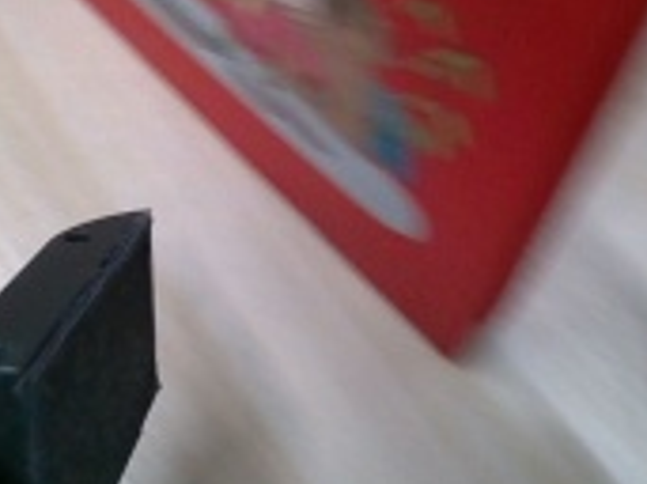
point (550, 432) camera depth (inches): 4.7
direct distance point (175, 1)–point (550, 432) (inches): 3.4
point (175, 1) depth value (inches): 5.0
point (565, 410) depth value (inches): 4.7
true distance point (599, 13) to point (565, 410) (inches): 2.8
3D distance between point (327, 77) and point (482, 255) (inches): 1.2
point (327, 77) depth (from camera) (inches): 4.1
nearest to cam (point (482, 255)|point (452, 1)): point (452, 1)
